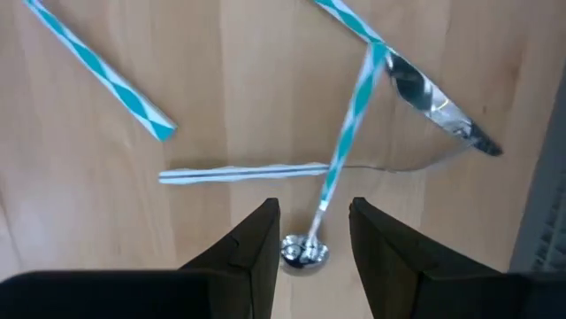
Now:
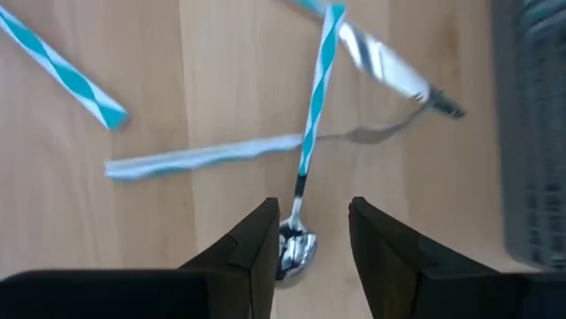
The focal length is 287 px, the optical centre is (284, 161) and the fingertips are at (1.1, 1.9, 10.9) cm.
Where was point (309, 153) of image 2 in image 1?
[332, 183]
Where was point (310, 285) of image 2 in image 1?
[323, 278]
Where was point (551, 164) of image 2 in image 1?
out of view
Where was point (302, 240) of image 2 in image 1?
[318, 247]
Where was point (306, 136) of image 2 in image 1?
[332, 168]
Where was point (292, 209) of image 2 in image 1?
[312, 224]
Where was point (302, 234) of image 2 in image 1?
[318, 243]
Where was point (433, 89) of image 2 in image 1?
[475, 127]
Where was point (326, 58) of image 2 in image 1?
[360, 103]
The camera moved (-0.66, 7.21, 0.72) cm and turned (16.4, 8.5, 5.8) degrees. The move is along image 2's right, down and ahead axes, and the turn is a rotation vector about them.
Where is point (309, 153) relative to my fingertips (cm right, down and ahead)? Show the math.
In image 1: (332, 183)
Lens distortion: small
Without the rotation = (332, 183) rotated by (-16.4, -8.5, -5.8) degrees = (297, 266)
Disparity in y = 266 - 153 = 113 px
Pixels from centre = 266 - 161 = 105 px
Depth = (focal length * move down - pixels from centre * move ahead) / disparity = (287 * 7.21 - 105 * 0.72) / 113 = (2069.27 - 75.6) / 113 = 1993.67 / 113 = 17.6 cm
Right of the camera = (x - centre x) * depth / focal length = (309 - 284) * 17.6 / 287 = 1.5 cm
Down from the camera = (y - centre y) * depth / focal length = (153 - 161) * 17.6 / 287 = -0.5 cm
Offset = (right, down, depth) - fingertips = (1.5, -0.5, 17.6) - (1.1, 1.9, 10.9) = (0.4, -2.4, 6.7) cm
Would closing now pinch that exact spot? no
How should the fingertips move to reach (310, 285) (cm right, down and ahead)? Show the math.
In image 1: (323, 278)
Lens distortion: small
Without the rotation = (323, 278) rotated by (-16.4, -8.5, -5.8) degrees = (301, 384)
Disparity in y = 384 - 285 = 99 px
Pixels from centre = 384 - 161 = 223 px
Depth = (focal length * move down - pixels from centre * move ahead) / disparity = (287 * 7.21 - 223 * 0.72) / 99 = (2069.27 - 160.56) / 99 = 1908.71 / 99 = 19.3 cm
Right of the camera = (x - centre x) * depth / focal length = (310 - 284) * 19.3 / 287 = 1.7 cm
Down from the camera = (y - centre y) * depth / focal length = (285 - 161) * 19.3 / 287 = 8.3 cm
Offset = (right, down, depth) - fingertips = (1.7, 8.3, 19.3) - (1.1, 1.9, 10.9) = (0.6, 6.4, 8.4) cm
Would closing now pinch that exact spot? no
